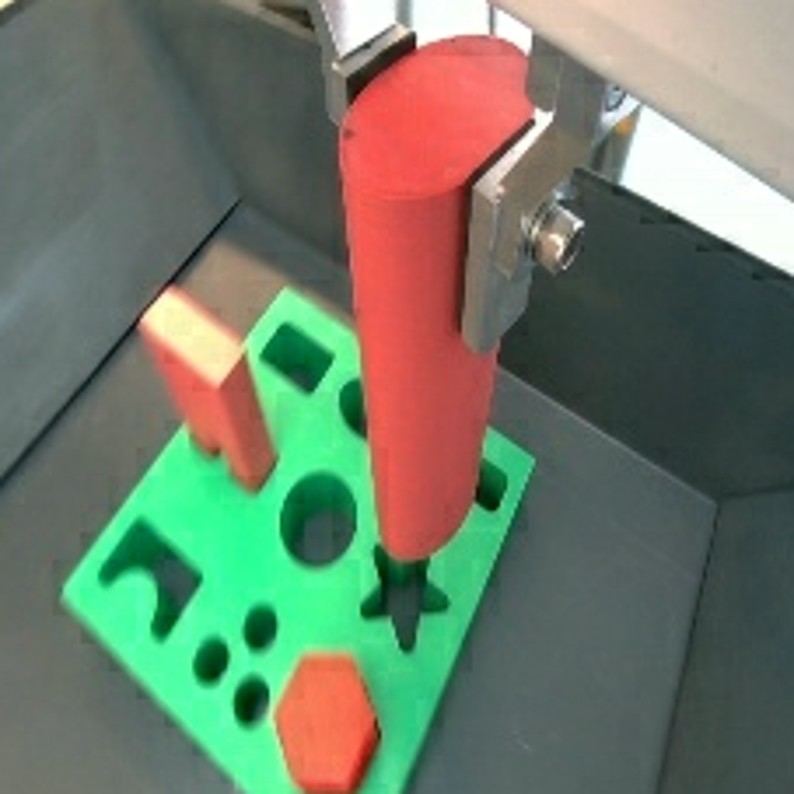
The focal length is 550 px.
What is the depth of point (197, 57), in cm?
49.9
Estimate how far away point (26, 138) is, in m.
0.452
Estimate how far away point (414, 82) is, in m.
0.138
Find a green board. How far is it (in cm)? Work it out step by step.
Location: (208, 592)
Opposite edges: (154, 463), (452, 671)
Apparent size = √((452 − 154)² + (671 − 463)²) = 363 px
Real size ≈ 23.0 cm
Depth = focal length × real size ÷ apparent size = 550 × 23.0 ÷ 363 = 34.8 cm
